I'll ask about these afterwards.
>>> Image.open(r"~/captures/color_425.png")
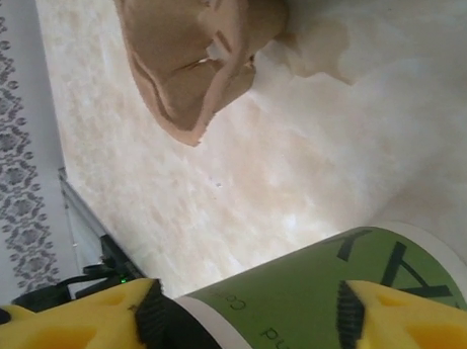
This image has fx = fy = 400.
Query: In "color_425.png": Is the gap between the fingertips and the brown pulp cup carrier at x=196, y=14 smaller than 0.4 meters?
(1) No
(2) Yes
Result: 2
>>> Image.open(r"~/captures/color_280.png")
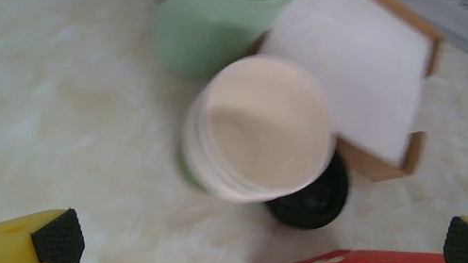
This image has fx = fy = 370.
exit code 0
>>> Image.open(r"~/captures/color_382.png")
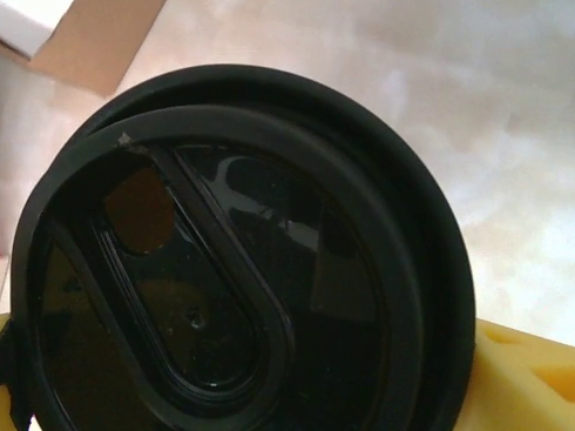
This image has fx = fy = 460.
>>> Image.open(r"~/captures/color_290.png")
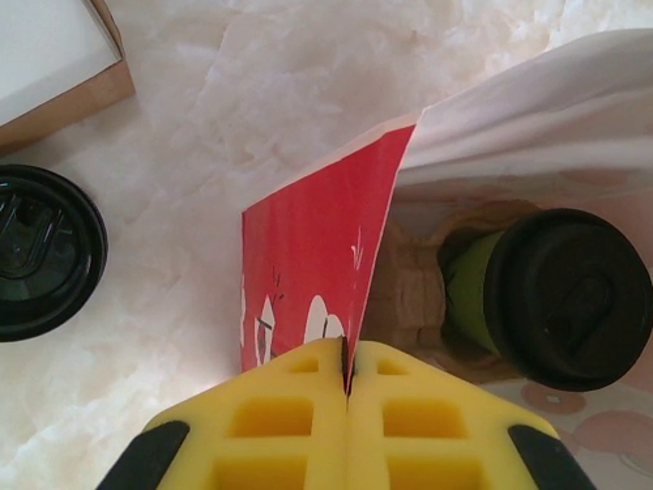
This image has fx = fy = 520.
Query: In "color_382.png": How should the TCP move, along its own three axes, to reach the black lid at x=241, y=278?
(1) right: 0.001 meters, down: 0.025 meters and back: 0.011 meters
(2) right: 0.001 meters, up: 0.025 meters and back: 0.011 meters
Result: 2
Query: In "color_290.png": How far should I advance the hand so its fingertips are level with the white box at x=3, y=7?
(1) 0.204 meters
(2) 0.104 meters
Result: 1
